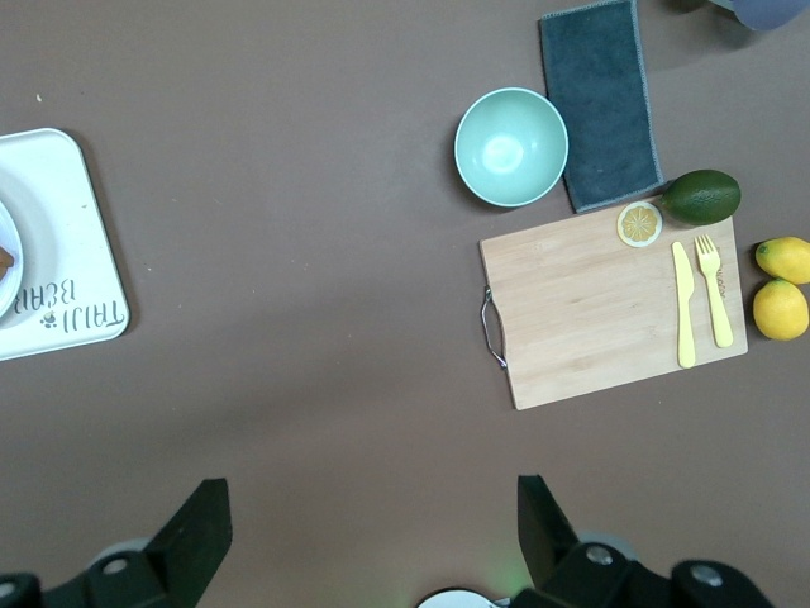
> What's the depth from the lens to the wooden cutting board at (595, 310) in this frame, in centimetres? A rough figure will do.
Roughly 65 cm
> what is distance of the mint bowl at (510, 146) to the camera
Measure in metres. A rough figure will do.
Roughly 0.60 m
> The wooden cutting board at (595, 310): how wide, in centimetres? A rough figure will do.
Roughly 32 cm
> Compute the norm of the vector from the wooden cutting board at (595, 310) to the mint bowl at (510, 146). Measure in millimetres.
Roughly 240 mm
